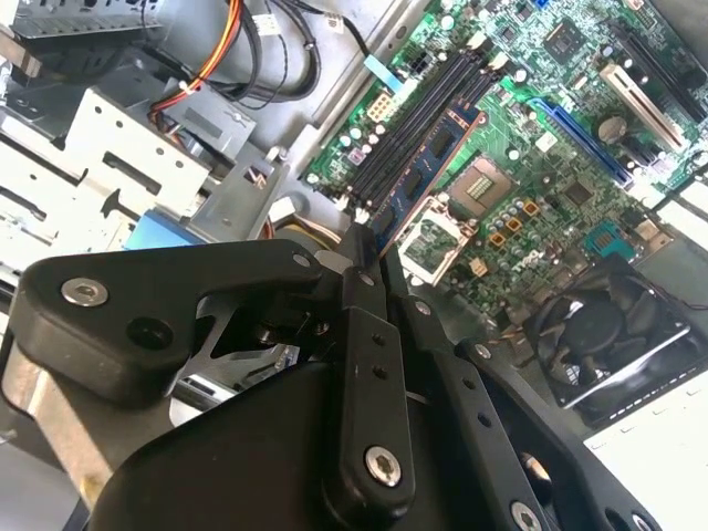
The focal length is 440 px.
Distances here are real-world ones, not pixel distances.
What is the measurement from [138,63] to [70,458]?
0.279m

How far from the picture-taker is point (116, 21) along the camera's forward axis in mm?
257

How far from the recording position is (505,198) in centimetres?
36.0

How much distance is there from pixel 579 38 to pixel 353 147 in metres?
0.173

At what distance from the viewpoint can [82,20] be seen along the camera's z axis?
22.9 centimetres

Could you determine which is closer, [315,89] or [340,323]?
[340,323]

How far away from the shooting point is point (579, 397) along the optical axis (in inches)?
11.11

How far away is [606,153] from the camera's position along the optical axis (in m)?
0.331

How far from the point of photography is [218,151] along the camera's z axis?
0.307 metres

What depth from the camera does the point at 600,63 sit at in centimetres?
30.5

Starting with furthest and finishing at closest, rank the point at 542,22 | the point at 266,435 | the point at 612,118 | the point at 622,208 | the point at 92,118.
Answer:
the point at 622,208
the point at 612,118
the point at 542,22
the point at 92,118
the point at 266,435

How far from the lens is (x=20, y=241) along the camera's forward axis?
23.2 centimetres

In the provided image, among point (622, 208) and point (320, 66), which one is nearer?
point (320, 66)

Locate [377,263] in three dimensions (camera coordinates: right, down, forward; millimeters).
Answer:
(8, 0, 134)

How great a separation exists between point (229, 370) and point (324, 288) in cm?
20.5

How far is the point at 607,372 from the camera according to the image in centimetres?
27.7

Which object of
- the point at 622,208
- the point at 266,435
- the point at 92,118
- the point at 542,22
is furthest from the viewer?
the point at 622,208

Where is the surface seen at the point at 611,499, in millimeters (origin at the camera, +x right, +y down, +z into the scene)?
(47, 43, 79)

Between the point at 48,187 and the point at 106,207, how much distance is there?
0.030 meters

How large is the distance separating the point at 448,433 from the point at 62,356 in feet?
0.209

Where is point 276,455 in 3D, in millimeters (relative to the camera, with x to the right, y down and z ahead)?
(-11, 28, 65)

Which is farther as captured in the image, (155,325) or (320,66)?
(320,66)
